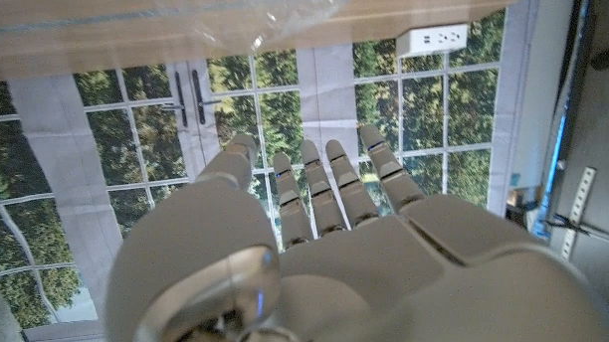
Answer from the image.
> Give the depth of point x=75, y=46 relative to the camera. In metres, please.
about 0.388 m
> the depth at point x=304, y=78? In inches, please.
about 23.4 in
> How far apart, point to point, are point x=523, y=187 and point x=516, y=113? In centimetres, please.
about 126.4 cm
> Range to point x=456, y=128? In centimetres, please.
about 64.2 cm
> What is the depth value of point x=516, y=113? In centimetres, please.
about 62.1 cm
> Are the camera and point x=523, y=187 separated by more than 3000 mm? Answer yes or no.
no
